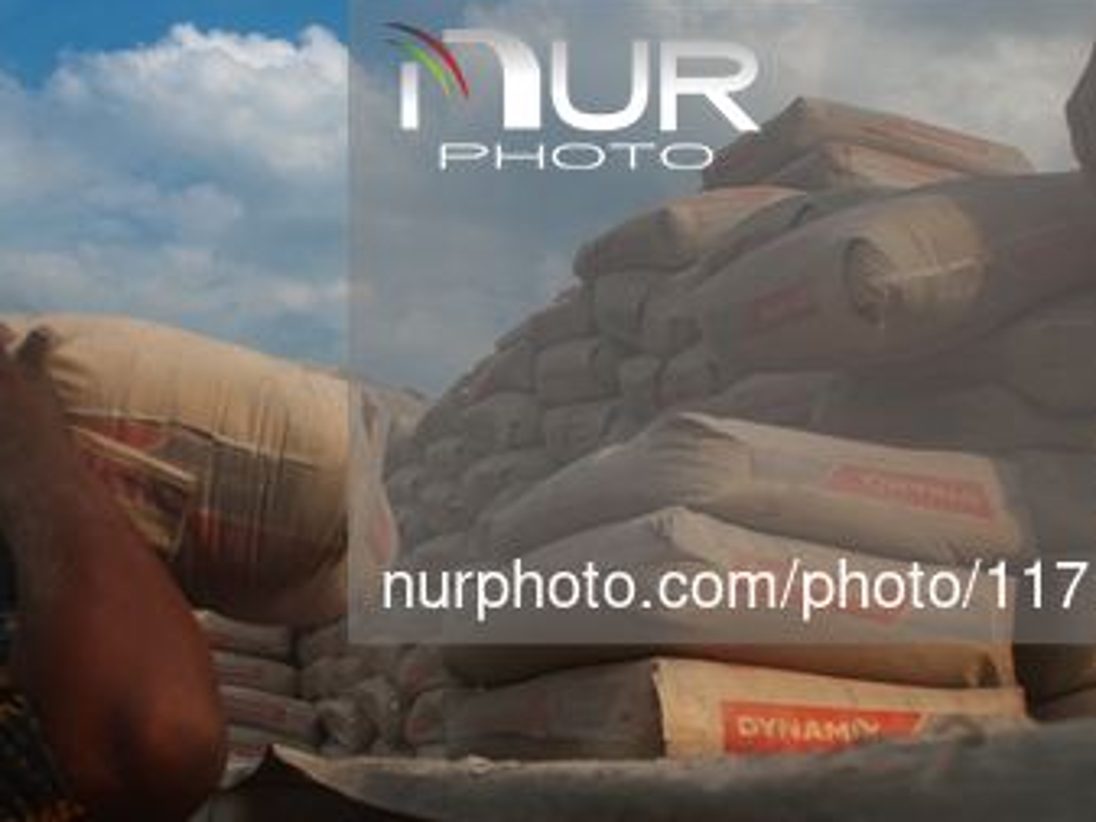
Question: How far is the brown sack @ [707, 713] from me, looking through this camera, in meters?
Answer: about 1.356 meters

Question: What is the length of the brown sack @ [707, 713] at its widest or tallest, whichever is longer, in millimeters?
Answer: about 600 millimeters

